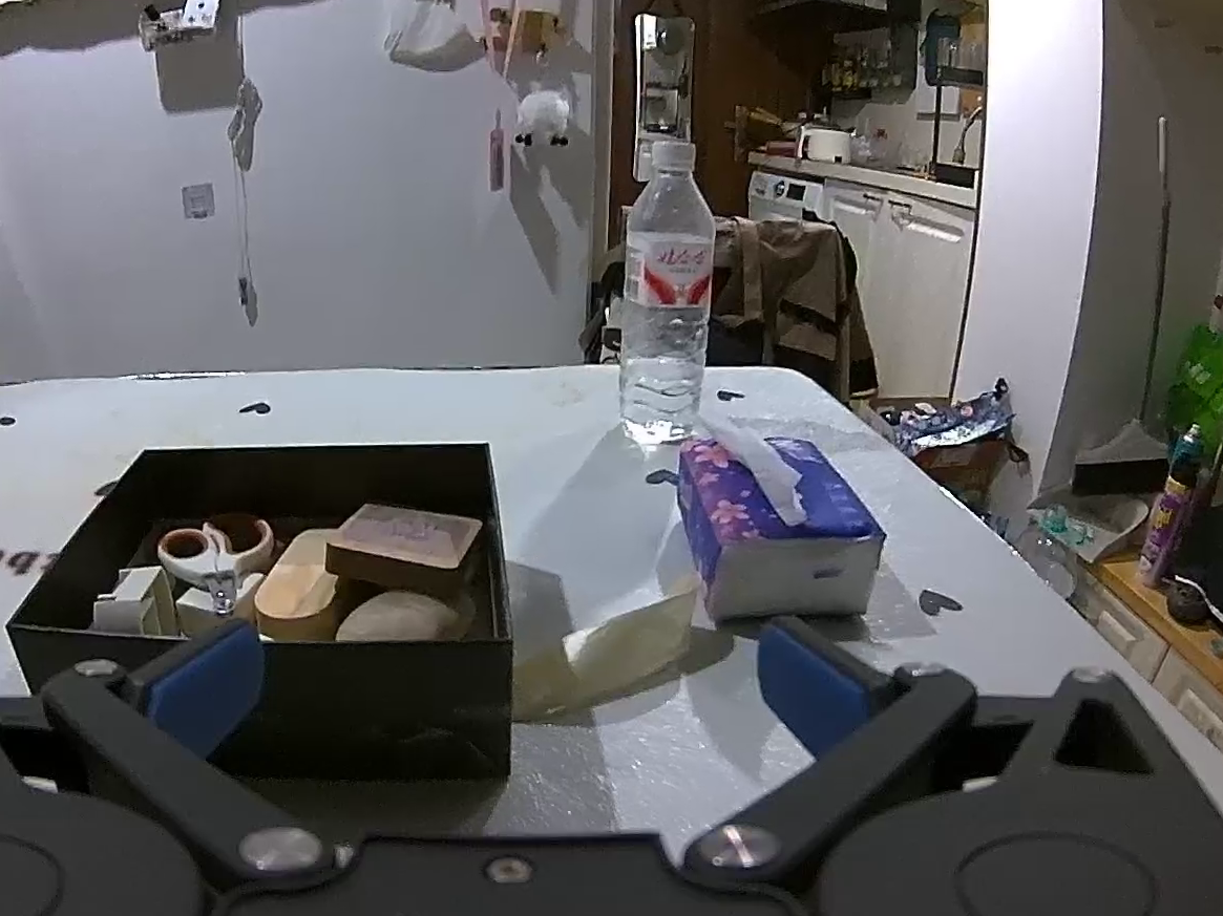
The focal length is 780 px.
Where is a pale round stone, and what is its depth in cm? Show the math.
Pixel: (396, 619)
Edge pixels: (348, 616), (459, 616)
Apparent size = 459 - 348 = 111 px
Real size ≈ 5.0 cm
Distance = focal length × real size / apparent size = 780 × 5.0 / 111 = 35.1 cm
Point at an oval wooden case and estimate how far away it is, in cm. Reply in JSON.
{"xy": [296, 596], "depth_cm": 35.3}
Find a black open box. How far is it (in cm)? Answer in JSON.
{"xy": [291, 696], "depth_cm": 25.9}
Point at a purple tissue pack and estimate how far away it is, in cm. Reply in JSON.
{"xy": [774, 533], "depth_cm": 35.8}
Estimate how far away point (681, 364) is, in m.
0.575
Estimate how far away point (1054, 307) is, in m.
1.409
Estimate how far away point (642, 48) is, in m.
3.070
